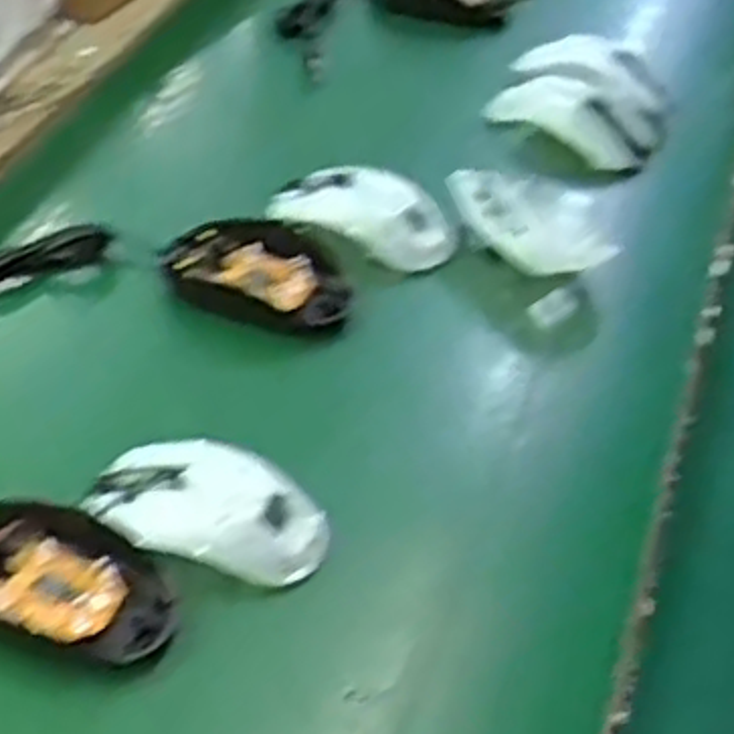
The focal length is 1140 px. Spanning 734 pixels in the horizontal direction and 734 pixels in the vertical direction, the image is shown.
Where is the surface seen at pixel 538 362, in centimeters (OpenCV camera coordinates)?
(8.6, 0.0, 61.0)

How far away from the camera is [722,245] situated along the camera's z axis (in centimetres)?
69.9

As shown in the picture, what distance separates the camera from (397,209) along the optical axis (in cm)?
66.1

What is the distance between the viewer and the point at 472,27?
0.90 meters

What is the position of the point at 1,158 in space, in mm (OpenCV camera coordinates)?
(-220, -124, 682)

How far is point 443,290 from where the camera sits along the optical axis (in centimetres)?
63.0

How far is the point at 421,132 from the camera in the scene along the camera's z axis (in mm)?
970

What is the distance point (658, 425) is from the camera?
1.920ft

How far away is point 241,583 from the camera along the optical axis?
0.46 m

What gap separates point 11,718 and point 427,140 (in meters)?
0.67

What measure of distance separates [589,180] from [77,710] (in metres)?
0.47

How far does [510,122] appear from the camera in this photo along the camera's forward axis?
75.6cm

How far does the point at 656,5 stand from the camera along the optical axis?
1018 millimetres

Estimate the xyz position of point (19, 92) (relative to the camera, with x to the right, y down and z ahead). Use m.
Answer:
(-0.233, -0.183, 0.767)

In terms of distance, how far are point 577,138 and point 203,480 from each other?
1.246ft

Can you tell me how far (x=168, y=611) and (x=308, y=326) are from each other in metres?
0.21
